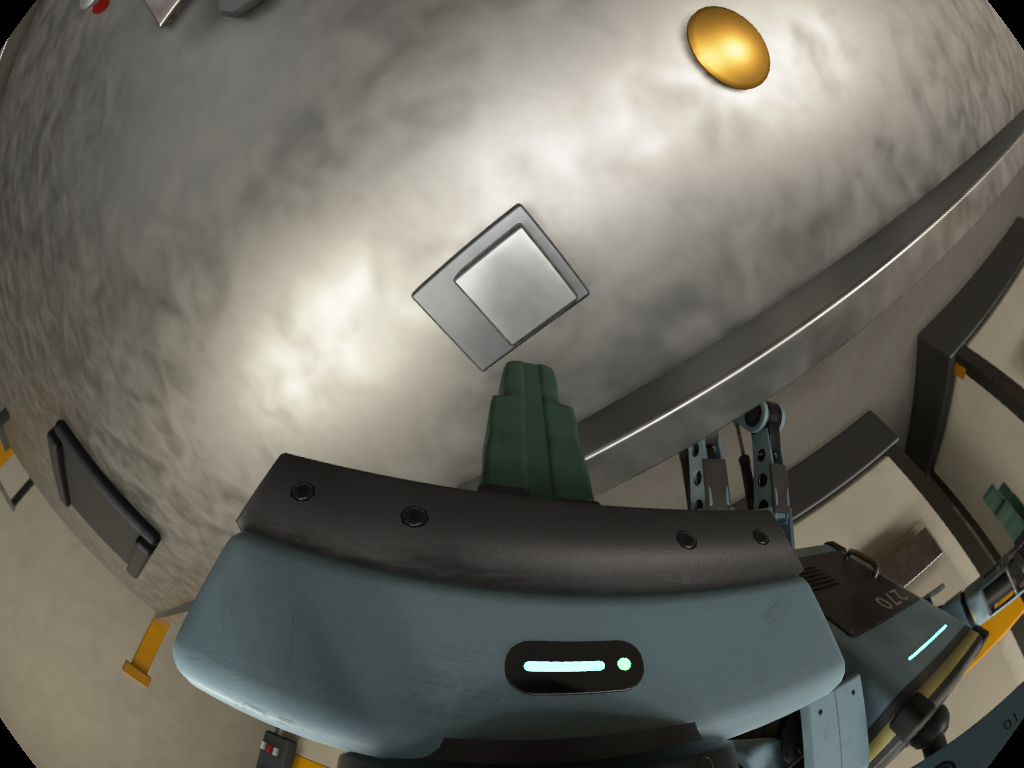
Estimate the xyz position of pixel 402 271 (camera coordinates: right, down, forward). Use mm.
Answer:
(-83, -85, 263)

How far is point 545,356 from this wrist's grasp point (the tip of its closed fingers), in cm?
14.7

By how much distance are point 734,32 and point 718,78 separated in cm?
5.1

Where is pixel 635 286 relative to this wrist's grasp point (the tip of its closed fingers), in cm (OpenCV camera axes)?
(8.9, -7.5, 11.3)

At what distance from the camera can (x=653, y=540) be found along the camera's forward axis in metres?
0.060

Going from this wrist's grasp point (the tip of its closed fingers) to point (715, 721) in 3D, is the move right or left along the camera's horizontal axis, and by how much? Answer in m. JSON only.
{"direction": "right", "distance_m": 0.022}

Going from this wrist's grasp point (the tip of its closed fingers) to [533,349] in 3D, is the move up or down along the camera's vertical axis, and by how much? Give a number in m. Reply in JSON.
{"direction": "up", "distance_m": 0.027}

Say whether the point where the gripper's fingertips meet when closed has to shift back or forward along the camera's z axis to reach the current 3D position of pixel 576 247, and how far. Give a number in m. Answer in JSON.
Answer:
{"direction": "forward", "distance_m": 0.100}

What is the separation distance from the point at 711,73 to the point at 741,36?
0.171 feet

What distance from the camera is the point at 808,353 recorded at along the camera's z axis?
0.234m

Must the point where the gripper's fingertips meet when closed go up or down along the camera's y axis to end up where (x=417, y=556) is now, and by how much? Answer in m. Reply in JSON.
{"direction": "down", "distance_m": 0.026}

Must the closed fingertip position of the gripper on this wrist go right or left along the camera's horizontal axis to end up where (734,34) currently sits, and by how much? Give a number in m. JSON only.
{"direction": "right", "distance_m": 0.162}

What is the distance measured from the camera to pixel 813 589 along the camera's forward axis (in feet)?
1.212

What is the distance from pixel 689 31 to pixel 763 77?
0.069m

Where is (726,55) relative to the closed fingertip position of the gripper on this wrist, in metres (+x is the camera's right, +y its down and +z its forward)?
(0.153, -0.243, 0.009)

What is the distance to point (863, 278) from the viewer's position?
0.201 meters

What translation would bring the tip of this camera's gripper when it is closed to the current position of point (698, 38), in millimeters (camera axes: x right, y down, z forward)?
(130, -251, 5)

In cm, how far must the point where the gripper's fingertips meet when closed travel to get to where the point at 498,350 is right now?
11.8

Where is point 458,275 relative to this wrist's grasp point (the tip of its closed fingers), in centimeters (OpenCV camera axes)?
(-3.8, -6.6, 6.4)

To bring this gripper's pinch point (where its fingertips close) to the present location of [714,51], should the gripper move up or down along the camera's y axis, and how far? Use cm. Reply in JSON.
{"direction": "up", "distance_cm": 24.4}
